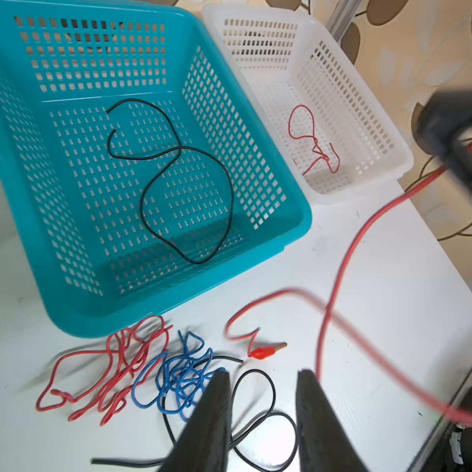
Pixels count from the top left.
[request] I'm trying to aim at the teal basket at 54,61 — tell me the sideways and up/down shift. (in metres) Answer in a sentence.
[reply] Correction is 0.261 m left and 0.121 m up.
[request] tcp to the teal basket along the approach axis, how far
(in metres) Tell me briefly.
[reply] Roughly 0.320 m.
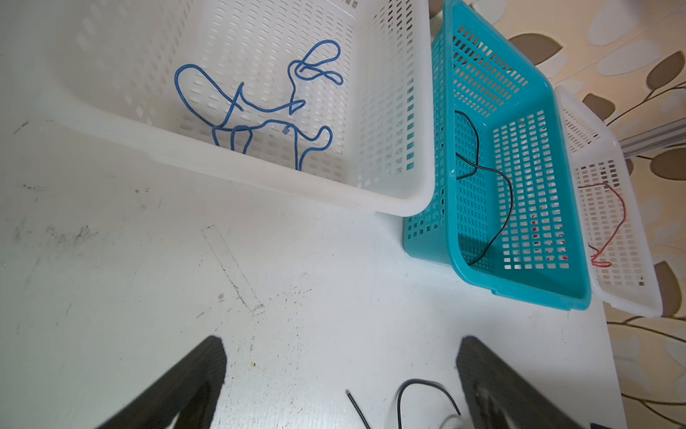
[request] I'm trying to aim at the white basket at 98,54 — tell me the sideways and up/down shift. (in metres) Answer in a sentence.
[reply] Correction is 0.146 m left and 0.103 m up.
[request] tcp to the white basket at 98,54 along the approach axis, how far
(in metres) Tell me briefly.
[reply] Roughly 0.106 m.
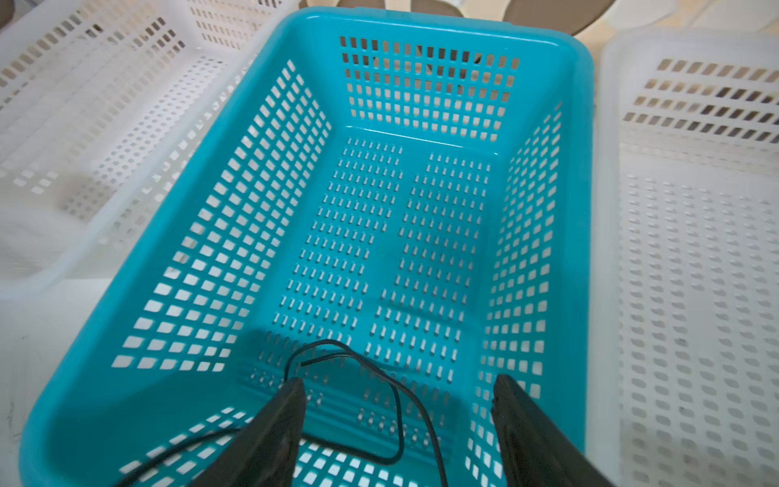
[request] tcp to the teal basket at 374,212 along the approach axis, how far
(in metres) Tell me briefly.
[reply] Roughly 0.204 m.
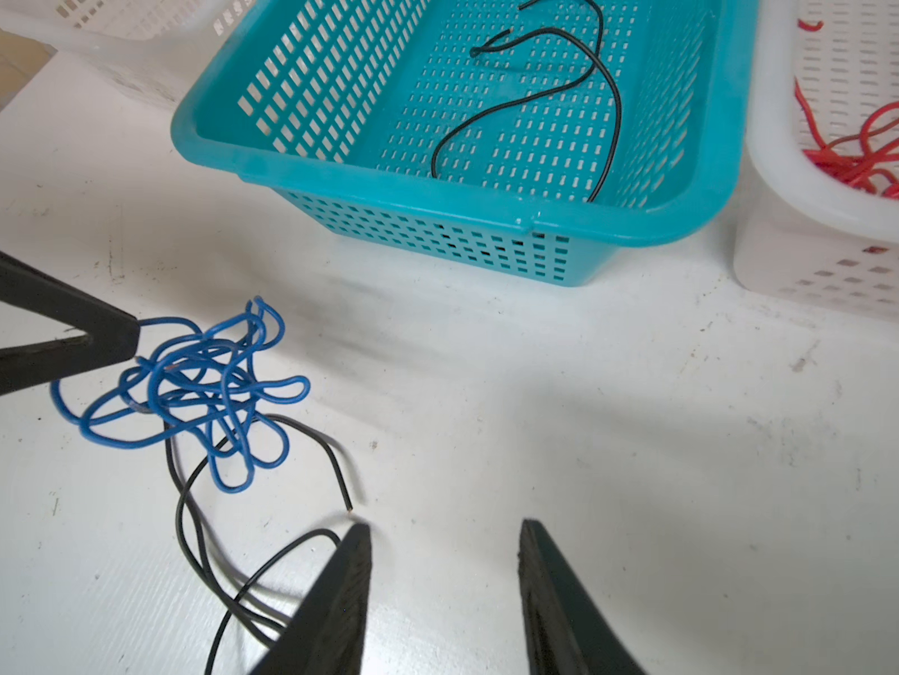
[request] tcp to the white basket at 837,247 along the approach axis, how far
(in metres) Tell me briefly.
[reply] Roughly 0.086 m.
